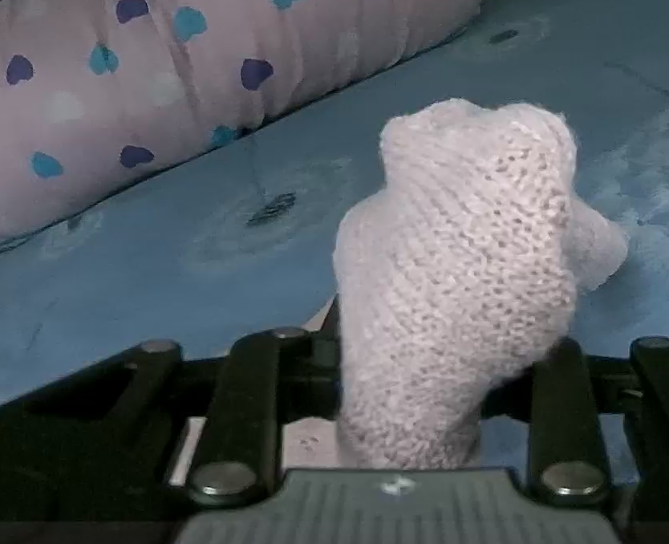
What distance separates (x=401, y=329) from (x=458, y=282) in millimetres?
12

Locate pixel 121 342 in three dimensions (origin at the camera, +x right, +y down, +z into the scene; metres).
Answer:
(-0.169, 0.060, 0.453)

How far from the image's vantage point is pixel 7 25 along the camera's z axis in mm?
663

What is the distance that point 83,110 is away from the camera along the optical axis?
66.7 cm

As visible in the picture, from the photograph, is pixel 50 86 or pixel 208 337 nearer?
pixel 208 337

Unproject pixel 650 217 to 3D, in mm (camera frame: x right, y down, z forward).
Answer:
(170, -25, 290)

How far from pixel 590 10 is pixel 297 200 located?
407 millimetres

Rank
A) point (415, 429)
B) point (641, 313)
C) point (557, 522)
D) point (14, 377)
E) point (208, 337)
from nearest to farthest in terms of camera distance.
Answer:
point (557, 522) < point (415, 429) < point (641, 313) < point (208, 337) < point (14, 377)

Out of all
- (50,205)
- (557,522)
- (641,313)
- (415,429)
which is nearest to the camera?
(557,522)

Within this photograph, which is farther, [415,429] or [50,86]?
[50,86]

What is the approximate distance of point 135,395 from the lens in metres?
0.08

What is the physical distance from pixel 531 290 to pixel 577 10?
2.182ft

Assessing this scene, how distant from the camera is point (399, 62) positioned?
71.4 centimetres

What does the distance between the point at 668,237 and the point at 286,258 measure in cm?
27.7

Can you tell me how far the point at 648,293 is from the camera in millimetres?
252

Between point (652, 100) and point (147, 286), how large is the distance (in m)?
0.45

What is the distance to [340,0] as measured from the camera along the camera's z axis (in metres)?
0.63

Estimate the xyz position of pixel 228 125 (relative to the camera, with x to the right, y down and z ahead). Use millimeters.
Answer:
(-134, -178, 717)

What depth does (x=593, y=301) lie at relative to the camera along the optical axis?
268 mm

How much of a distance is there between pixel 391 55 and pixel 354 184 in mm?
276

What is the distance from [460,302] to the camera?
92mm

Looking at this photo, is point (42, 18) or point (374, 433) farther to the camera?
point (42, 18)

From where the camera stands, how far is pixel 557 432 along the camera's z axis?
6.9 cm
